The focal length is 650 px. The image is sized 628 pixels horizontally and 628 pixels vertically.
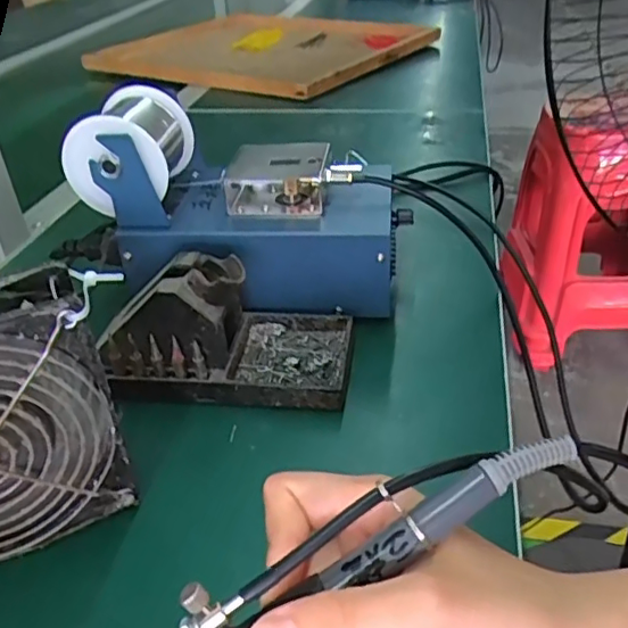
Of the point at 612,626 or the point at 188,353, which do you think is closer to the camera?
the point at 612,626

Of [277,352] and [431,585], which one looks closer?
[431,585]

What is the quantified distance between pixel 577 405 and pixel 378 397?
1.327 m

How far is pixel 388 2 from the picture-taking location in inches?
68.40

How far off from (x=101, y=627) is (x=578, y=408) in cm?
146.4

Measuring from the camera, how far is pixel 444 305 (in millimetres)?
457

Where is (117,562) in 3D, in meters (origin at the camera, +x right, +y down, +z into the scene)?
(-0.090, 0.114, 0.301)

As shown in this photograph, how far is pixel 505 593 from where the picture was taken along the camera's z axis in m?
0.208

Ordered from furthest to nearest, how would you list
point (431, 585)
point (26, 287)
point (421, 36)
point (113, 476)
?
point (421, 36)
point (113, 476)
point (26, 287)
point (431, 585)

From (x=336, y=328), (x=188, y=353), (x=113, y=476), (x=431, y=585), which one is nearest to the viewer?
(x=431, y=585)

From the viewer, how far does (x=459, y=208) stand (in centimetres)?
56.6

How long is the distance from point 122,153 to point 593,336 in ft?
4.972

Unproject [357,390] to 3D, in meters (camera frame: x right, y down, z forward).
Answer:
(0.026, 0.046, 0.391)

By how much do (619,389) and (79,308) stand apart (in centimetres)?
158.5

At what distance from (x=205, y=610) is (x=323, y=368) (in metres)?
0.209

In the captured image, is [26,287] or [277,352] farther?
[277,352]

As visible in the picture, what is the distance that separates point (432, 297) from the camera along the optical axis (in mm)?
471

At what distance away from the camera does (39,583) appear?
292 mm

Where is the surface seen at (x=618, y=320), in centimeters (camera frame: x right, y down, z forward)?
(68.6, 1.4, 147.6)

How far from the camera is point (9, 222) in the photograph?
0.563 metres

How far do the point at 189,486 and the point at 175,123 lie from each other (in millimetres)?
246

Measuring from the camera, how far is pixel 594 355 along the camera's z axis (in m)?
1.664

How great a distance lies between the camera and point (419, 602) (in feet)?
0.640
